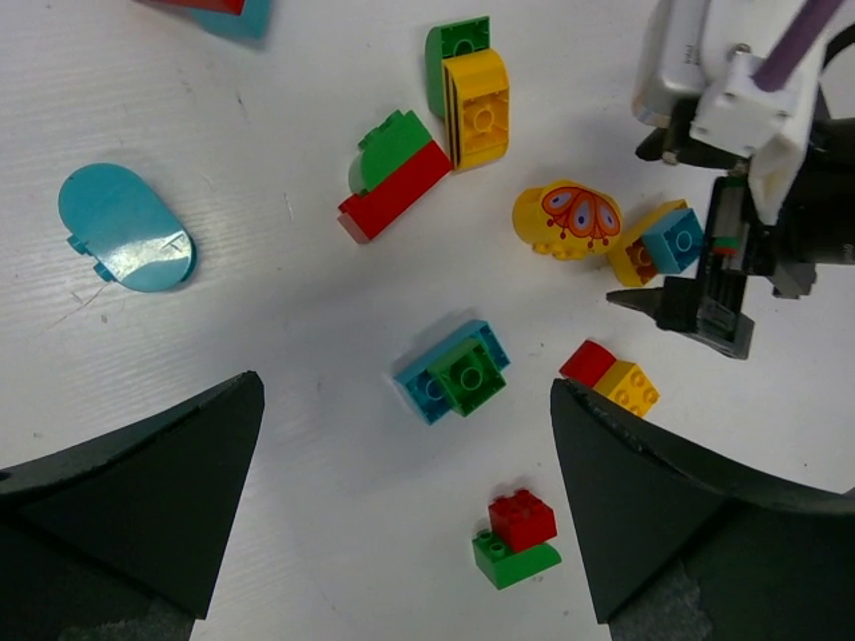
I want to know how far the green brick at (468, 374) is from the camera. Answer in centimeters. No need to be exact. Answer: 30 cm
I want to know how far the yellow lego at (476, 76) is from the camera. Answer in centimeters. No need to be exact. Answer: 28 cm
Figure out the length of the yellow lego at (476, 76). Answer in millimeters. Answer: 59 mm
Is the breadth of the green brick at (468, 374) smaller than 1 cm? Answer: no
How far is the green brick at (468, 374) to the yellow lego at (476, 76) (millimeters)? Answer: 162 mm
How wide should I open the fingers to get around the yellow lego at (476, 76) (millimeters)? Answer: 36 mm
